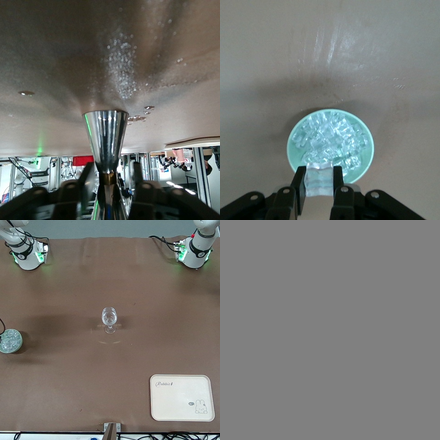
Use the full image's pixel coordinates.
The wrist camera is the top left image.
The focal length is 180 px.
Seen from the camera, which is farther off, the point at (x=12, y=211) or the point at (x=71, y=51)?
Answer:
The point at (x=12, y=211)
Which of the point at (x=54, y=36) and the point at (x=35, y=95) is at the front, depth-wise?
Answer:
The point at (x=54, y=36)
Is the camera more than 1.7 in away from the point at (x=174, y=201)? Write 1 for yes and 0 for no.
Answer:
1
